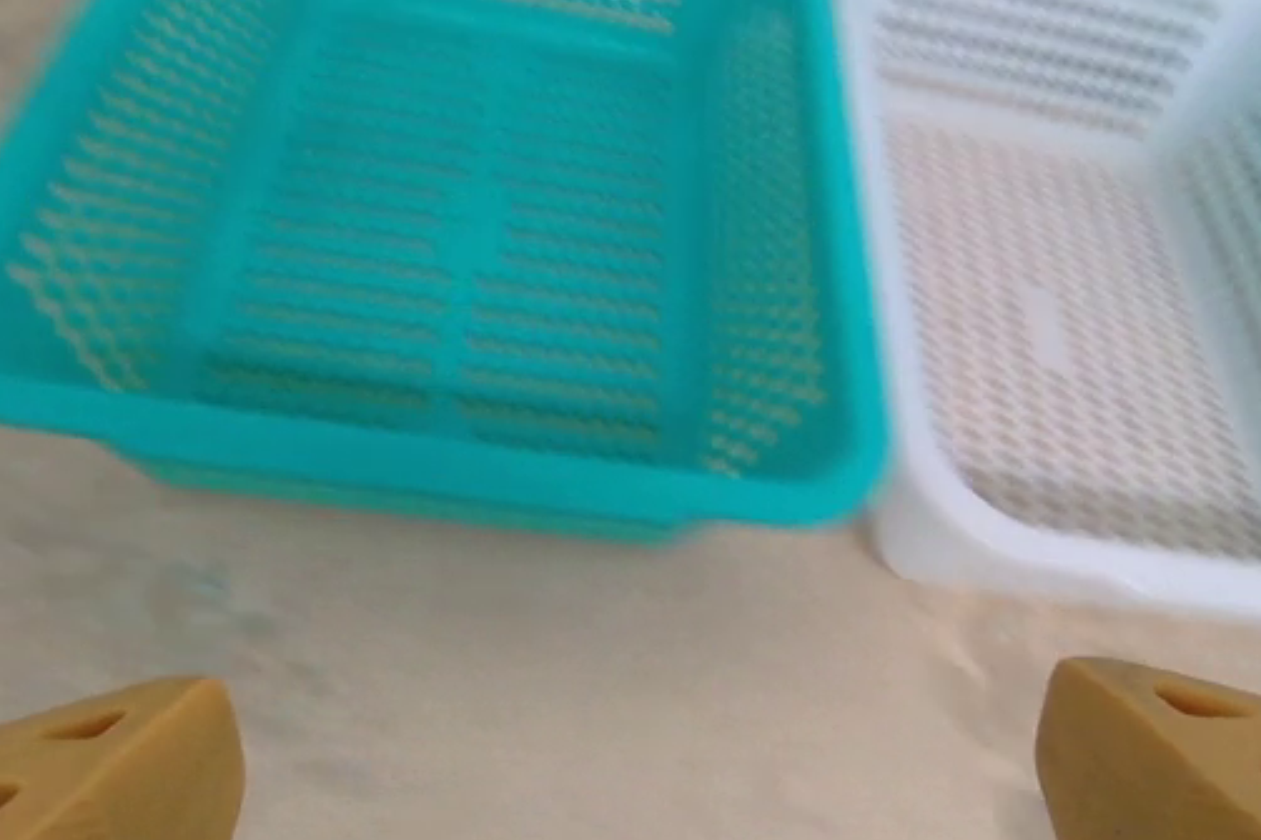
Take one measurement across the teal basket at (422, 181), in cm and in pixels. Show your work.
True span: about 25.5 cm
Edge pixels: (34, 91), (852, 198)
Apparent span = sqrt((852 - 34)^2 + (198 - 91)^2) = 825 px
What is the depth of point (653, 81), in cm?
49.4
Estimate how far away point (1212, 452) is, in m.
0.42
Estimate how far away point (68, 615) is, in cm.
30.4
